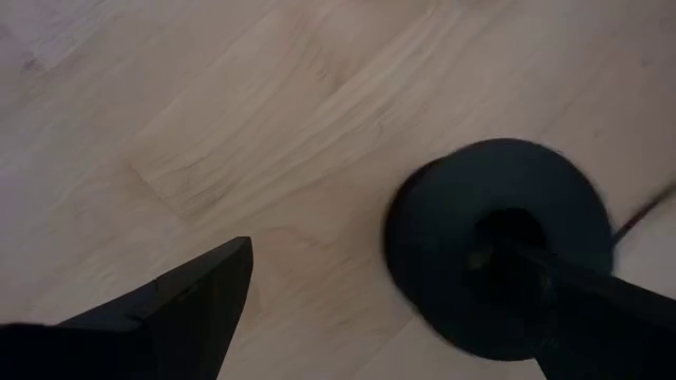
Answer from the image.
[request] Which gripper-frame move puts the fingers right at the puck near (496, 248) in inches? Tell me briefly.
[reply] Estimate: 1.5 inches right, 0.1 inches up and 0.1 inches back.
